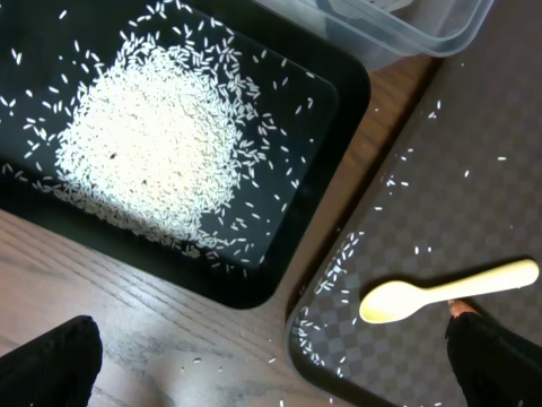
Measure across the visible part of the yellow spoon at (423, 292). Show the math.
Physical size ≈ 15.3 cm
Edges: (359, 310), (535, 262)
Size in the image = √((535 − 359)² + (310 − 262)²) = 182 px
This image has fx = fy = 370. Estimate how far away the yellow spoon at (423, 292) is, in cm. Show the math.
Depth = focal length × physical size ÷ size in the image = 370 × 15.3 ÷ 182 = 31.1 cm
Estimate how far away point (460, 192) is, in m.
0.297
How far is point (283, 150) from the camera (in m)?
0.279
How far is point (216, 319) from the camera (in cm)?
29.2
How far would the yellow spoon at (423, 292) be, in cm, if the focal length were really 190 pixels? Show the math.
Depth = focal length × physical size ÷ size in the image = 190 × 15.3 ÷ 182 = 16.0 cm
